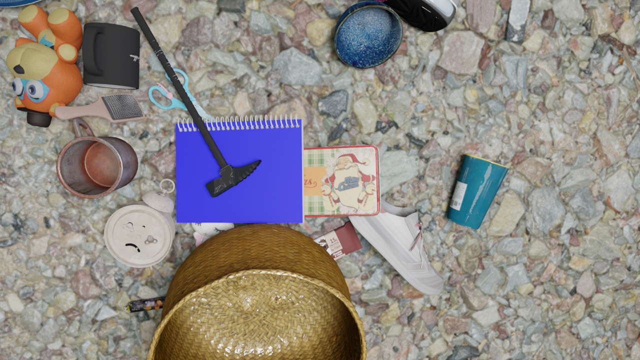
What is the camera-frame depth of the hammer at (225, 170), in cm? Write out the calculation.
Opposite edges: (131, 10), (257, 168)
Physical size parallel to the image plane ≈ 31.7 cm
Size in the image = √((257 - 131)² + (168 - 10)²) = 202 px
Focal length ≈ 460 px
Depth = focal length · physical size / size in the image = 460 · 31.7 / 202 = 72.2 cm
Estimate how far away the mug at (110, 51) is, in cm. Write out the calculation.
Opposite edges: (110, 23), (110, 88)
Physical size parallel to the image plane ≈ 9.6 cm
Size in the image = 88 - 23 = 65 px
Depth = focal length · physical size / size in the image = 460 · 9.6 / 65 = 67.9 cm
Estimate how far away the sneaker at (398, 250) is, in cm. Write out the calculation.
Opposite edges: (361, 215), (439, 294)
Physical size parallel to the image plane ≈ 19.0 cm
Size in the image = √((439 - 361)² + (294 - 215)²) = 111 px
Depth = focal length · physical size / size in the image = 460 · 19.0 / 111 = 78.7 cm
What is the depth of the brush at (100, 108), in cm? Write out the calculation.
Opposite edges: (54, 113), (140, 106)
Physical size parallel to the image plane ≈ 13.0 cm
Size in the image = √((140 - 54)² + (113 - 106)²) = 86 px
Depth = focal length · physical size / size in the image = 460 · 13.0 / 86 = 69.5 cm
